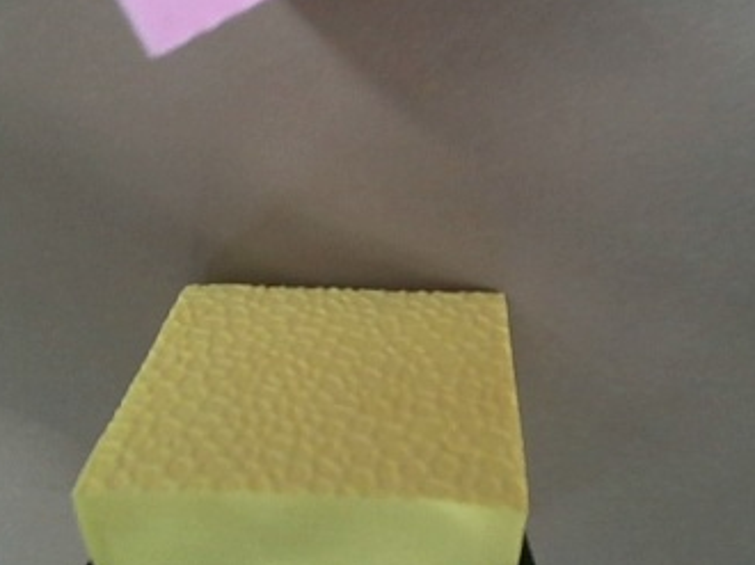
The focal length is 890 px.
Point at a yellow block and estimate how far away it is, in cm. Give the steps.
Location: (303, 492)
Edges: (83, 532), (522, 532)
Size in the image = 522 − 83 = 439 px
True size ≈ 6.0 cm
Depth = focal length × true size ÷ size in the image = 890 × 6.0 ÷ 439 = 12.2 cm
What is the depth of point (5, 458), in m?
0.196
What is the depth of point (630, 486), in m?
0.183
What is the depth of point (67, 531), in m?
0.203
